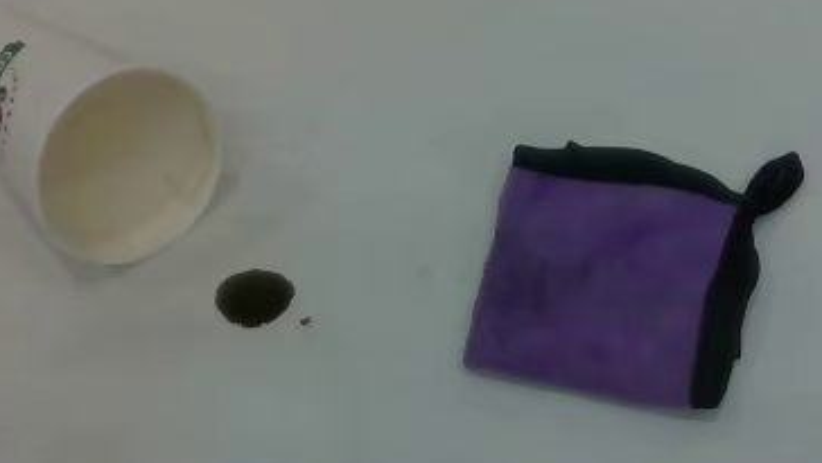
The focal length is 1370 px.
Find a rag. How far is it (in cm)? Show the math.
Location: (610, 283)
Endpoints: (493, 232), (755, 288)
Size in the image = √((755 - 493)² + (288 - 232)²) = 268 px
Physical size ≈ 11.7 cm
Distance from the camera = focal length × physical size / size in the image = 1370 × 11.7 / 268 = 59.8 cm
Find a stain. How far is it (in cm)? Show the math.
Location: (256, 299)
Endpoints: (229, 321), (277, 273)
Size in the image = √((277 - 229)² + (321 - 273)²) = 68 px
Physical size ≈ 3.0 cm
Distance from the camera = focal length × physical size / size in the image = 1370 × 3.0 / 68 = 60.4 cm
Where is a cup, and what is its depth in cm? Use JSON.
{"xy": [107, 147], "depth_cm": 60.9}
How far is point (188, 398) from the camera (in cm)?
57.2
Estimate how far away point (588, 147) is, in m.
0.628
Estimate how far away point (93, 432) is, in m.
0.566
